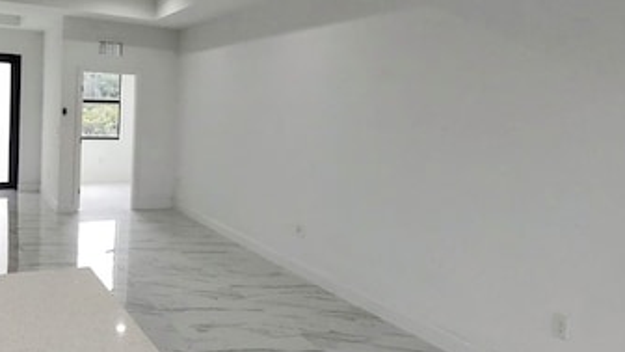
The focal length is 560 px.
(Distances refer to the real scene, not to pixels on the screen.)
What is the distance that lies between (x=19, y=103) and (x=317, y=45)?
5.80 metres

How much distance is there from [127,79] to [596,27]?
335 inches

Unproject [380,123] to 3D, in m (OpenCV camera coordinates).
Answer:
(0.48, -0.40, 4.33)

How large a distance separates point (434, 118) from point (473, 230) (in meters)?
0.77

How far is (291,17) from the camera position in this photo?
17.3ft

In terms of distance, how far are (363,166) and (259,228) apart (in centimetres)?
173

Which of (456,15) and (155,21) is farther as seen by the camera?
(155,21)

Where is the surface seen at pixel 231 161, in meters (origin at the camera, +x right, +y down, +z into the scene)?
(-0.94, -0.17, 6.34)

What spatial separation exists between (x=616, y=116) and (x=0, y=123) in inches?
330

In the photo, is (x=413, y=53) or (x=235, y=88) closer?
(x=413, y=53)

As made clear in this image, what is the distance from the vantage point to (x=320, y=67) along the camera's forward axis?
16.2 ft

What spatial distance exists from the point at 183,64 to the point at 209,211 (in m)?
2.13

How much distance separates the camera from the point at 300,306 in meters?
4.38

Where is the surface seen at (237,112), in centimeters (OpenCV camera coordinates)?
(-86, -71, 620)

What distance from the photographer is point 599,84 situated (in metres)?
3.02

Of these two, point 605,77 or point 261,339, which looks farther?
point 261,339

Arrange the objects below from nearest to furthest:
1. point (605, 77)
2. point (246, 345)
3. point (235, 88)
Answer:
point (605, 77), point (246, 345), point (235, 88)

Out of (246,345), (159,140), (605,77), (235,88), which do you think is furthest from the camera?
(159,140)

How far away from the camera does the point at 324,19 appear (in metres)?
4.85

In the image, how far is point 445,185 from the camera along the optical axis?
12.6 feet

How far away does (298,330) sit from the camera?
388 centimetres

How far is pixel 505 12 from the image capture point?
3.42 meters

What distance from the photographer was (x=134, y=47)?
7135 mm
